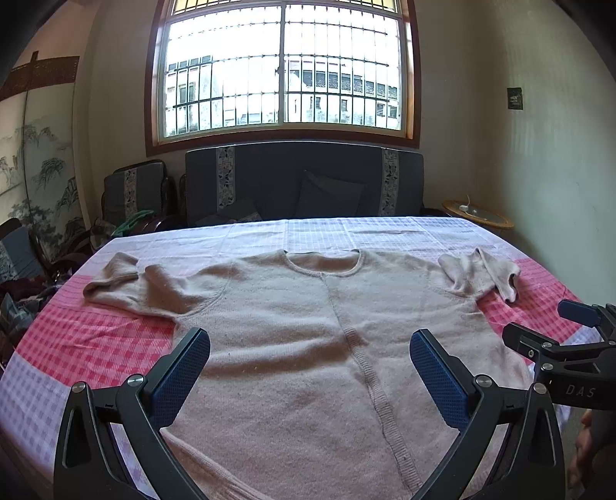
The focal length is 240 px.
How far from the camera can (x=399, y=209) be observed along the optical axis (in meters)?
1.45

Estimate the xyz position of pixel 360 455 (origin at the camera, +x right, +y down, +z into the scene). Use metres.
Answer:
(0.044, 0.168, 0.150)

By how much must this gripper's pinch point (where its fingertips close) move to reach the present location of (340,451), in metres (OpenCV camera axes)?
(0.028, 0.133, 0.027)

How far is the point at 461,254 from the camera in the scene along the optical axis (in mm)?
518

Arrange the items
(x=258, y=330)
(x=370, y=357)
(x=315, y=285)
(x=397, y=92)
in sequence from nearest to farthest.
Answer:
(x=370, y=357), (x=258, y=330), (x=315, y=285), (x=397, y=92)

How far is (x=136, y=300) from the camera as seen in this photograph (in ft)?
1.07

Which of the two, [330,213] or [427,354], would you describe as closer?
[427,354]

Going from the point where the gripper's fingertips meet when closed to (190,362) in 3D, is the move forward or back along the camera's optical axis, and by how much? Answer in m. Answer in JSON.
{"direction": "back", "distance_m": 0.044}

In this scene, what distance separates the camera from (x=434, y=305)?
33.3 cm

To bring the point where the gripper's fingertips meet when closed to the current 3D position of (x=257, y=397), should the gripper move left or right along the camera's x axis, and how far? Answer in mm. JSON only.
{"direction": "left", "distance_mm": 52}

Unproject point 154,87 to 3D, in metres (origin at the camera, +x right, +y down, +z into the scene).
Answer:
(-1.137, -1.279, 1.110)

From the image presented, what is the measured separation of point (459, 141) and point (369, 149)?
35.69 inches

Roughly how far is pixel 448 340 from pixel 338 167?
125.2 cm

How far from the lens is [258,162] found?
129.8 centimetres

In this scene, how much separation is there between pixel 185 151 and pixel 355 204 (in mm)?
1196

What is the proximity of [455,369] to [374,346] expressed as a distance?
208mm

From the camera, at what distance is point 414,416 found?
6.99 inches

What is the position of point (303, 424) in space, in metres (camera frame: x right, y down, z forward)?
(-0.005, 0.153, 0.184)

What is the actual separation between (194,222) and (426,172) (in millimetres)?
1691

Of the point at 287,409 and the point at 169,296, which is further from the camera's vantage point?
the point at 169,296

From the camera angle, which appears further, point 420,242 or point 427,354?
point 420,242

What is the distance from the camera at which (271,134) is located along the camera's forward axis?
138.9 centimetres

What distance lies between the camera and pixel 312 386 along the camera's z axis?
22.2 cm

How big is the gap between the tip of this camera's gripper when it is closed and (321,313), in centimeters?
19.5

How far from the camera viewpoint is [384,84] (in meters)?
1.45

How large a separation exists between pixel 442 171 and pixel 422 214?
1.661 ft

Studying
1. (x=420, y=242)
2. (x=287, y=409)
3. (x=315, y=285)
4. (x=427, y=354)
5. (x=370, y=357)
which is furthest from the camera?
(x=420, y=242)
